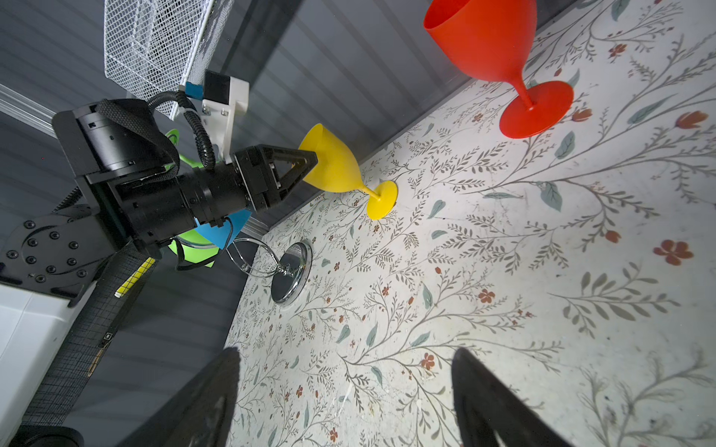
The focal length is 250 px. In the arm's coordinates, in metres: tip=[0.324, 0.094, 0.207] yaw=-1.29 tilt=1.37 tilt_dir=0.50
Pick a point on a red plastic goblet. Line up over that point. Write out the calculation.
Red plastic goblet: at (483, 31)
Going straight down, the gripper lands at: (533, 427)
Gap right in the picture ~ 0.130 m, after correcting for the viewing angle (in raw pixels, the point is left of the landing spot)
Gap up in the picture ~ 0.227 m
Picture right, in the arm's axes = (cos(yaw), sin(yaw)) = (cos(-1.29), sin(-1.29)) = (0.277, -0.961)
Picture up, in the arm's axes = (-sin(yaw), cos(yaw)) = (0.961, 0.277)
Move = gap right * picture right + gap up * picture up = 0.130 * (0.277, -0.961) + 0.227 * (0.961, 0.277) = (0.254, -0.062) m
Target = tip + move = (0.324, 0.094) + (0.254, -0.062) = (0.578, 0.032) m
Distance to move = sqrt(0.254**2 + (-0.062)**2) = 0.261 m
Already lined up (within 0.02 m)? 0.261 >= 0.02, so no
